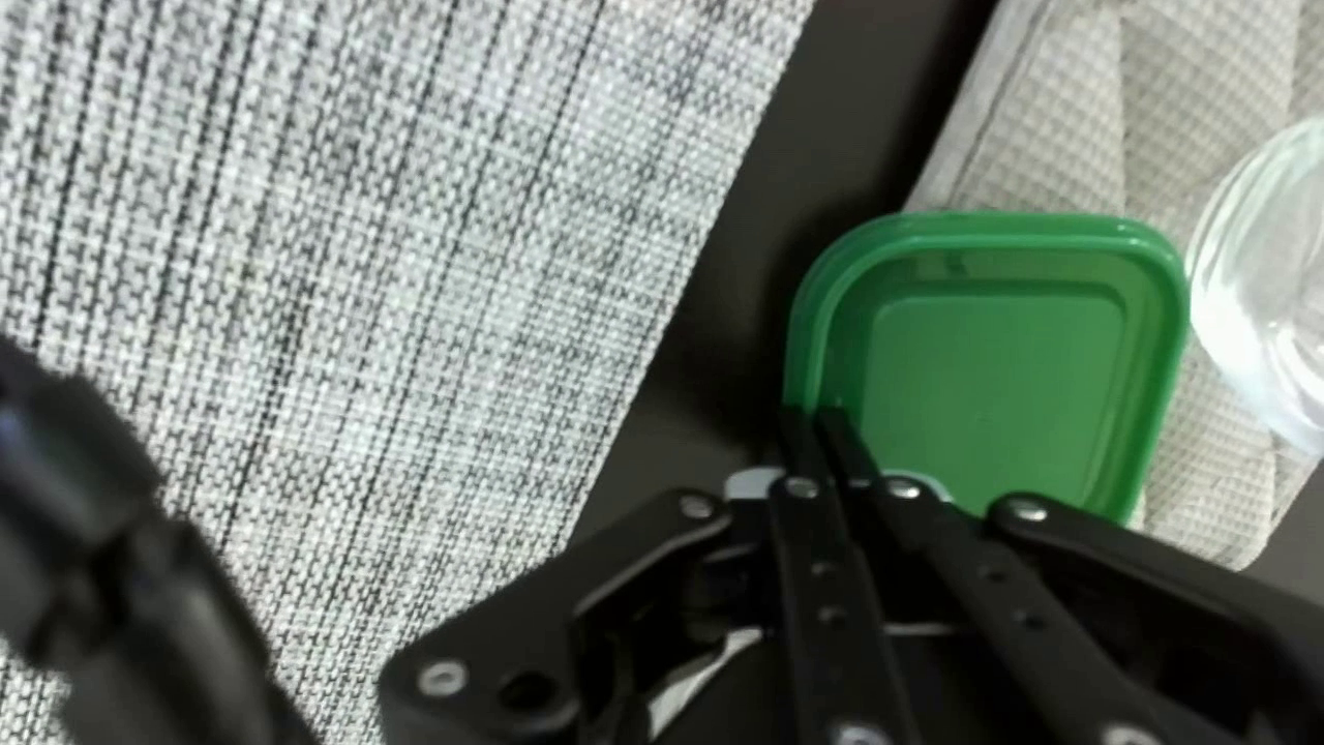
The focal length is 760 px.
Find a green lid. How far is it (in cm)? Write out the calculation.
Pixel: (993, 361)
Edges: (787, 346), (1177, 374)
Span in pixels = sqrt((1177 - 787)**2 + (374 - 346)**2) = 391 px
Actual span ~ 8.7 cm
Depth = focal length * actual span / span in pixels = 760 * 8.7 / 391 = 16.9 cm
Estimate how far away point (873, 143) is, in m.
0.153
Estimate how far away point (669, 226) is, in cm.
14.5
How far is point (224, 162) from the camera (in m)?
0.116
